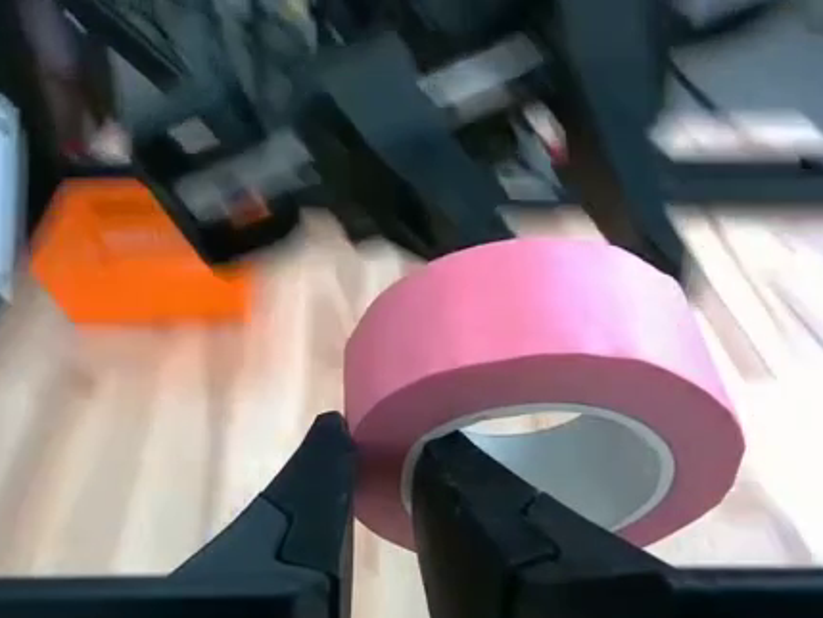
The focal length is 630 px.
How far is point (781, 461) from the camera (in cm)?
35.4
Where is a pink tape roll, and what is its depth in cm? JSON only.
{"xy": [534, 325], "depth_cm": 8.5}
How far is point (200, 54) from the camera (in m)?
0.17
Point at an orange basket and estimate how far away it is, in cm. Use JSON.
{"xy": [119, 269], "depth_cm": 41.1}
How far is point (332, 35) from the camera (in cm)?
14.7
